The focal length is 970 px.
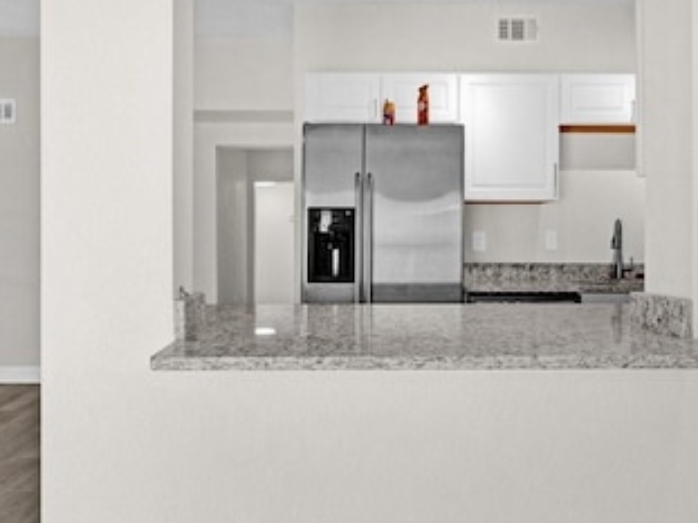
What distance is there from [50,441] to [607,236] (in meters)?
4.27

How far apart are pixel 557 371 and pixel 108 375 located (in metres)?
1.03

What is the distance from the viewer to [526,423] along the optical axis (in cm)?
223

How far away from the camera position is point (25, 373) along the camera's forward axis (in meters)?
6.86

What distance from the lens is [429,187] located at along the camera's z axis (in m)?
4.98

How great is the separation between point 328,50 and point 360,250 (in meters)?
1.37

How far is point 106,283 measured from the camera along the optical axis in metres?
2.21

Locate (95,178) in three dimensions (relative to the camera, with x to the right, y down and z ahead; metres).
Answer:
(-0.57, -0.19, 2.20)

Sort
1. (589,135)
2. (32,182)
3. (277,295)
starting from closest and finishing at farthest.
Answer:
1. (589,135)
2. (32,182)
3. (277,295)

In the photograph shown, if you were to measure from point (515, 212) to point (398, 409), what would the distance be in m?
3.74

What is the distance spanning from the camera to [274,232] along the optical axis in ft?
26.2

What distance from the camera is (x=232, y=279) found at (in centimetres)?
799

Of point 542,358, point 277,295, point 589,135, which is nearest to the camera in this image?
point 542,358

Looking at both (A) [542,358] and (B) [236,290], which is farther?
(B) [236,290]

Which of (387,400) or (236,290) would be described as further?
(236,290)

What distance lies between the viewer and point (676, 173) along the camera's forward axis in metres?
2.35

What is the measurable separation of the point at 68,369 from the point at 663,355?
133 cm

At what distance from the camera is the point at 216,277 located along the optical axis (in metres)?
7.13

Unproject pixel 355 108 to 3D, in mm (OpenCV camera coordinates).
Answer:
(37, -856, 5448)

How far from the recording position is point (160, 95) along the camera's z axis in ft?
7.20

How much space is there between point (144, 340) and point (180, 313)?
10 cm

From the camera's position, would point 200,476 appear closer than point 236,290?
Yes

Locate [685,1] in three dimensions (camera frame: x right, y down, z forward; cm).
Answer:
(79, -61, 227)
